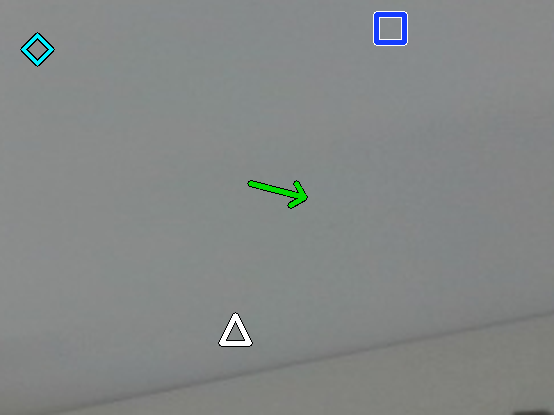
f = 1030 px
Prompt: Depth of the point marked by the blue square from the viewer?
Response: Close to 60.1 cm.

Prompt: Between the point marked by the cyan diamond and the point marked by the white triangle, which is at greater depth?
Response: It's the point marked by the white triangle.

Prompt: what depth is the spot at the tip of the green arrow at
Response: Depth: 64.7 cm.

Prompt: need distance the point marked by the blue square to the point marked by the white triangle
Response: That's roughly 22.2 cm.

